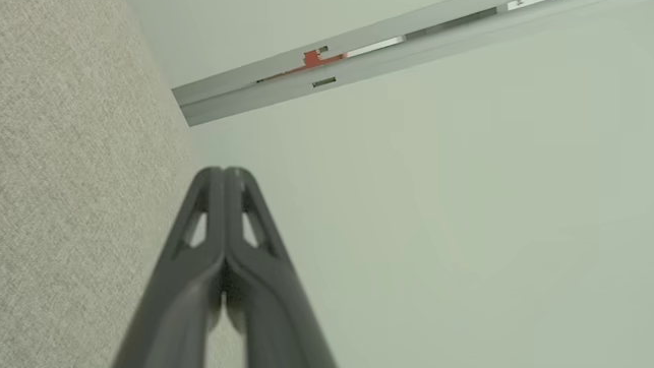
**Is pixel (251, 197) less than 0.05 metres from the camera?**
no

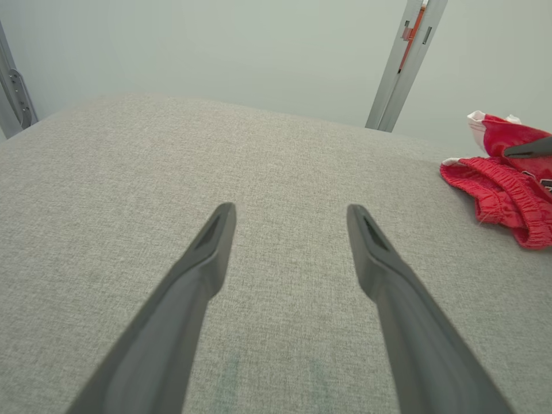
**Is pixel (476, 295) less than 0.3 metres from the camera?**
yes

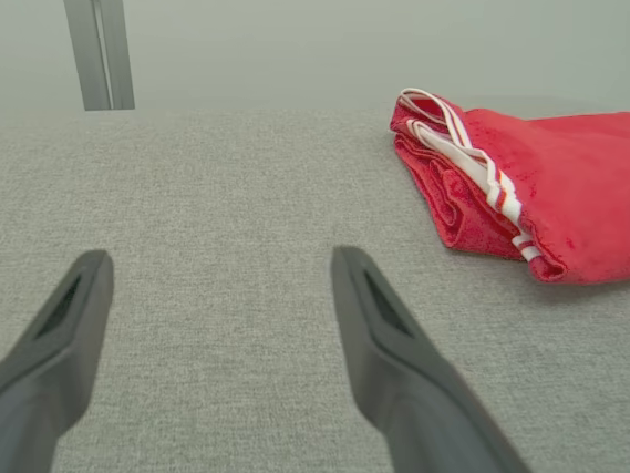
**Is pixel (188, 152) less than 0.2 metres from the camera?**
no

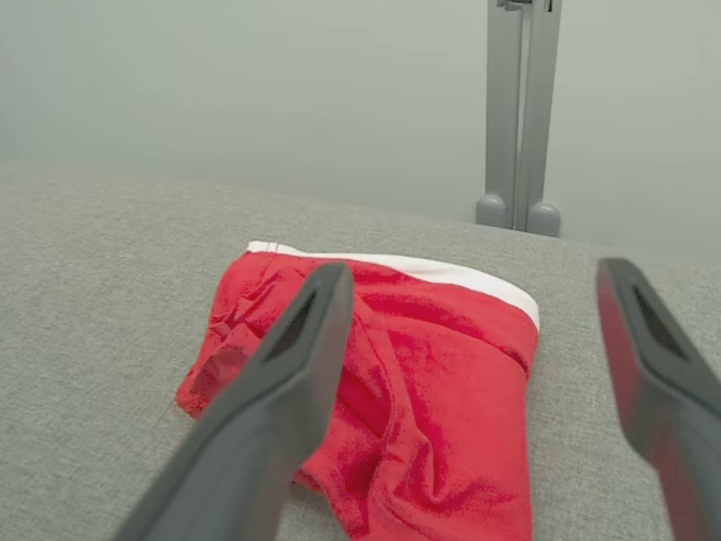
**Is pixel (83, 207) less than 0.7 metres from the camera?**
yes

